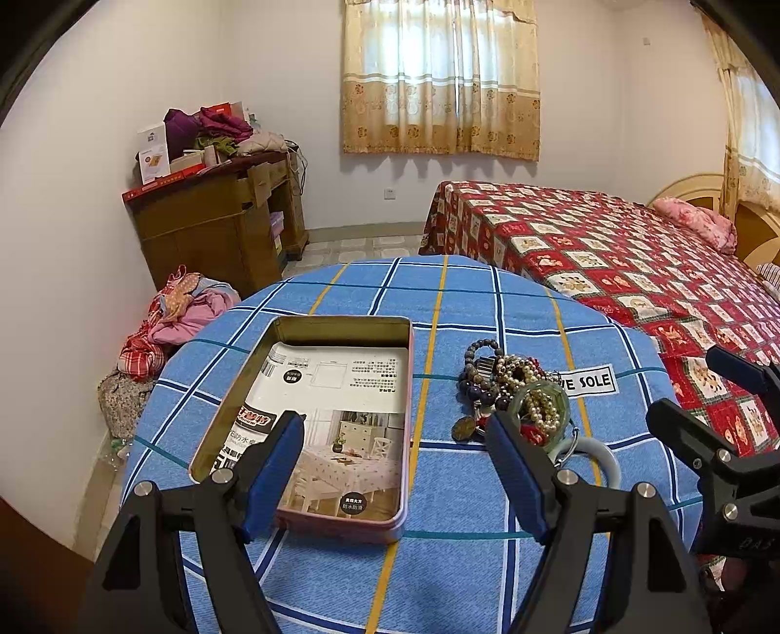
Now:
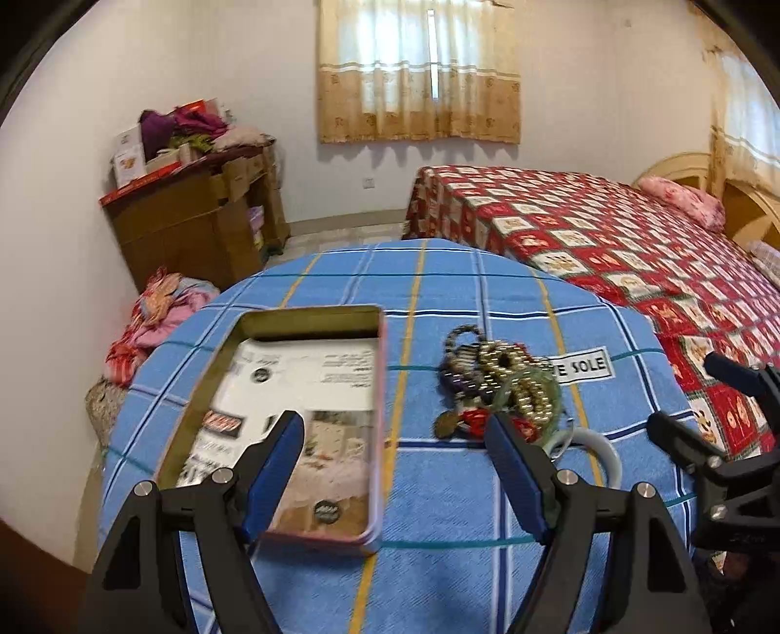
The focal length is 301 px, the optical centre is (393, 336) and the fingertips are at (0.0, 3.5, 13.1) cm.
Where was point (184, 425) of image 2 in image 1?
[218, 419]
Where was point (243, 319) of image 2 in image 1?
[275, 323]
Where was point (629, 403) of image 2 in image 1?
[630, 417]
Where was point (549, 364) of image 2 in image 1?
[559, 378]
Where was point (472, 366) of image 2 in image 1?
[489, 377]
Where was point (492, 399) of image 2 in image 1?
[506, 408]
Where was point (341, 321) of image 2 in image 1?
[368, 330]
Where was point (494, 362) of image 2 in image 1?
[508, 374]
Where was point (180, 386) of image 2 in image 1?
[211, 383]
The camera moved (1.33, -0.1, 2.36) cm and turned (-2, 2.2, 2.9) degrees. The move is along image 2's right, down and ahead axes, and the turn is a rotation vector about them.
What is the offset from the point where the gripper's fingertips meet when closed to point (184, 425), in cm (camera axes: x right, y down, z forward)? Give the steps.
In image 1: (218, 419)
Lens distortion: too large to triangulate
Estimated depth ~ 17.7 cm
Right of the camera ~ -15.6 cm
Down from the camera ~ 6.6 cm
From the fingertips = (right, down, depth) - fingertips = (-15.6, 6.6, 17.7) - (0.0, 3.5, 13.1) = (-15.6, 3.1, 4.6) cm
Between the fingers? no
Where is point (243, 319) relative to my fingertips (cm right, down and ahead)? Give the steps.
In image 1: (275, 323)
Lens distortion: too large to triangulate
Estimated depth ~ 27.3 cm
Right of the camera ~ -15.0 cm
Down from the camera ~ -1.7 cm
From the fingertips = (right, down, depth) - fingertips = (-15.0, -1.7, 27.3) - (0.0, 3.5, 13.1) = (-15.0, -5.2, 14.2) cm
Between the fingers? no
